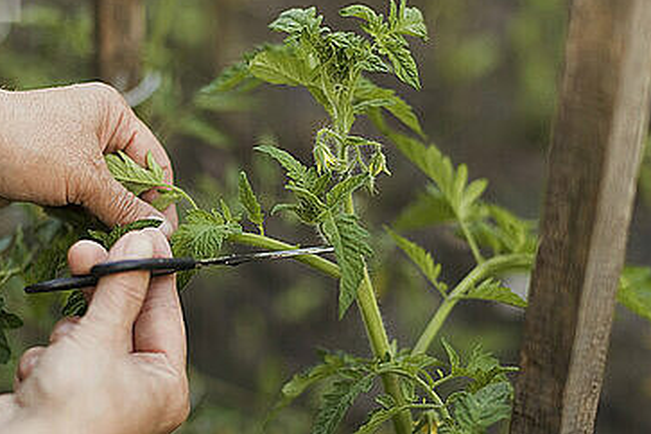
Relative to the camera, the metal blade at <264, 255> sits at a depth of 67 cm.
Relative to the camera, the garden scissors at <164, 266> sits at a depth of 67 cm.
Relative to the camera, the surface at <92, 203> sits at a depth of 75 cm.
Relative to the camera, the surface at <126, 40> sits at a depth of 96 cm.
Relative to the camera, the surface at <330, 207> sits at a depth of 66 cm.
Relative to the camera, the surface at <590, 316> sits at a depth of 63 cm.
